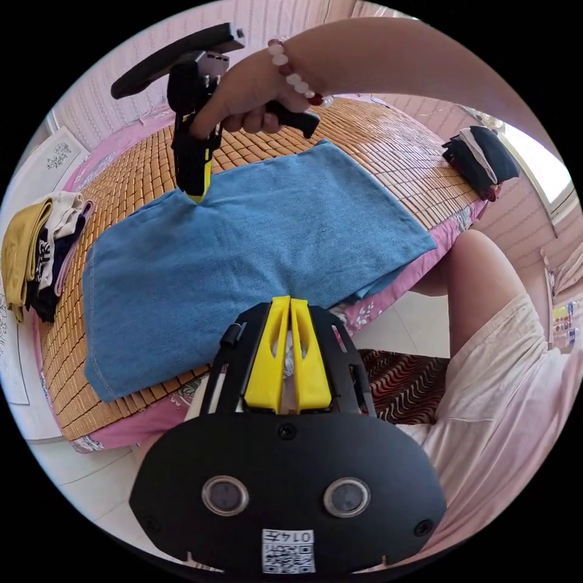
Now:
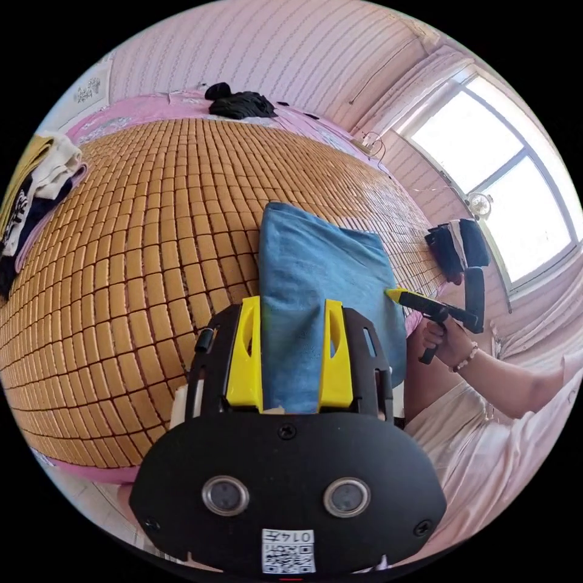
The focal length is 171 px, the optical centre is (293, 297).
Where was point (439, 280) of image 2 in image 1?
[470, 197]
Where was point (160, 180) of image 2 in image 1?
[150, 182]
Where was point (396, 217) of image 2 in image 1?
[401, 139]
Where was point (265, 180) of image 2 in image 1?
[239, 143]
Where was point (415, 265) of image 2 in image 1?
[433, 180]
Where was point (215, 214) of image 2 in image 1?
hidden
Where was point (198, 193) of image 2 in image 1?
hidden
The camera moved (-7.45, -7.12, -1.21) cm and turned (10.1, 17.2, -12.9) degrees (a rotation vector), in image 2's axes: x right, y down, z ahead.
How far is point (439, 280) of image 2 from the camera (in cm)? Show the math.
Same point in image 1: (470, 197)
Lens distortion: too large to triangulate
Estimated depth ≈ 57.2 cm
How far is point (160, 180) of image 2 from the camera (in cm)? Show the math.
Same point in image 1: (150, 182)
Lens distortion: too large to triangulate
Estimated depth ≈ 20.2 cm
